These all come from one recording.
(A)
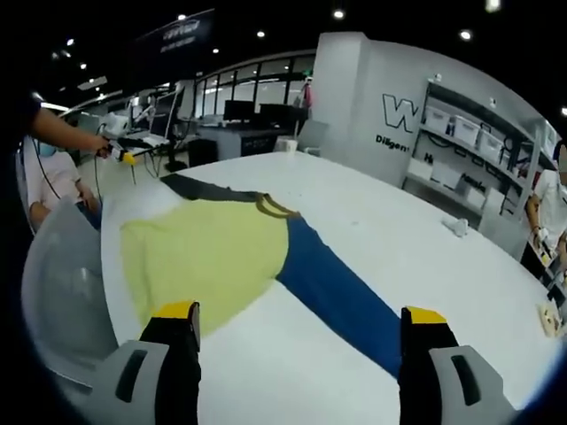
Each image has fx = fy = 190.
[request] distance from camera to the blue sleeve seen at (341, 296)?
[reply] Relative to the camera, the blue sleeve seen at (341, 296) sits at a depth of 12 inches.
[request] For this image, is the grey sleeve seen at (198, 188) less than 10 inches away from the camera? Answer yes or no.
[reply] no
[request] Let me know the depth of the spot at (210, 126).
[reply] The camera is separated from the spot at (210, 126) by 95 inches.
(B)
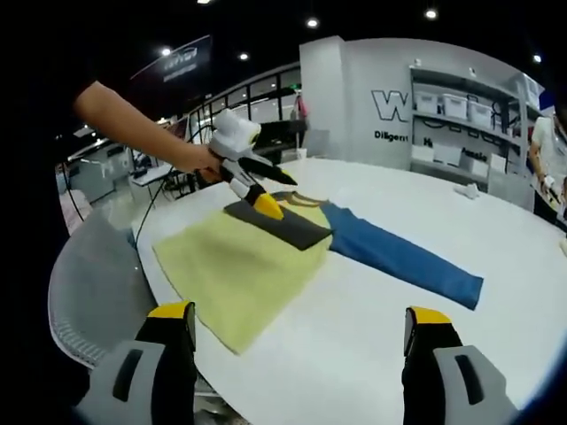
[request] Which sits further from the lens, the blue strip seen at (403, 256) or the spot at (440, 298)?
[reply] Of the spot at (440, 298) and the blue strip seen at (403, 256), the more remote from the camera is the blue strip seen at (403, 256).
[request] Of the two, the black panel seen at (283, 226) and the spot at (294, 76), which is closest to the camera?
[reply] From the camera's viewpoint, the closer of the black panel seen at (283, 226) and the spot at (294, 76) is the black panel seen at (283, 226).
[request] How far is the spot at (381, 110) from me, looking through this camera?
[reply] The camera sees the spot at (381, 110) at a depth of 83 inches.
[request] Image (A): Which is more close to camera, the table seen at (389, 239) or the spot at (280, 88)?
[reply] Of the spot at (280, 88) and the table seen at (389, 239), the one nearer the lens is the table seen at (389, 239).
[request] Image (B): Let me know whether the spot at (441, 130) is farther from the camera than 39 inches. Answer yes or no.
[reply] yes
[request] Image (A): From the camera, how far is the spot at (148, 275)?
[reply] Relative to the camera, the spot at (148, 275) sits at a depth of 10 inches.
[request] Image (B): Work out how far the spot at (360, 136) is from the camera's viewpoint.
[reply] The spot at (360, 136) is at a depth of 98 inches.
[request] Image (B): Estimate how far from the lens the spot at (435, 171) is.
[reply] The spot at (435, 171) appears at a camera distance of 76 inches.
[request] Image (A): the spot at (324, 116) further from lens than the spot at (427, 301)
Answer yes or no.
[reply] yes
